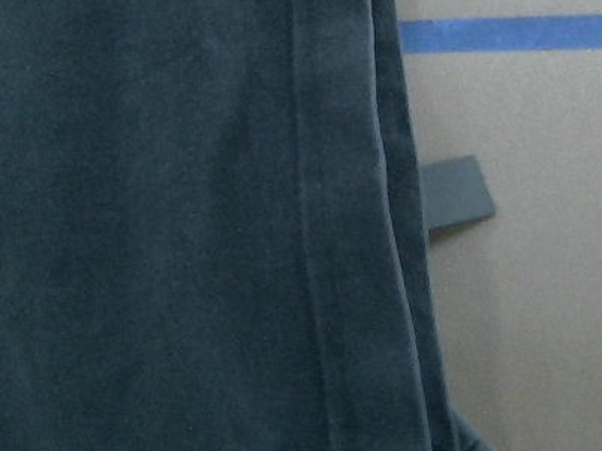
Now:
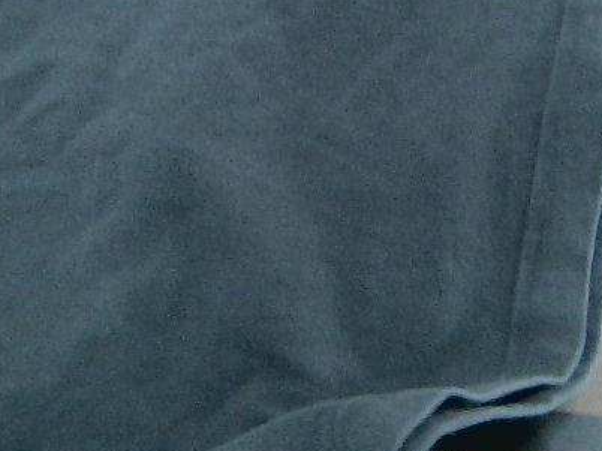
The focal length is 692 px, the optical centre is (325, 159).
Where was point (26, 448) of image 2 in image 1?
out of view
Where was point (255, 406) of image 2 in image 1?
out of view
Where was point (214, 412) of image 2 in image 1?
out of view
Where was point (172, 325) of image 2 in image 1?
out of view
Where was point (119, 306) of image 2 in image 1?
out of view
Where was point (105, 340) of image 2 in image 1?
out of view
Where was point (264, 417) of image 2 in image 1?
out of view
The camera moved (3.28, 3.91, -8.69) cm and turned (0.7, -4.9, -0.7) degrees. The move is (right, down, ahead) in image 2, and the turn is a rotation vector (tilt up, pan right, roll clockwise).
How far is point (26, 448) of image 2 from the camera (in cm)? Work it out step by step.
Match in image 1: out of view, so can't triangulate
Depth ≈ 23.4 cm
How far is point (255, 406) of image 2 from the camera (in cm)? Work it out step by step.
Match in image 1: out of view, so can't triangulate
Depth ≈ 22.1 cm
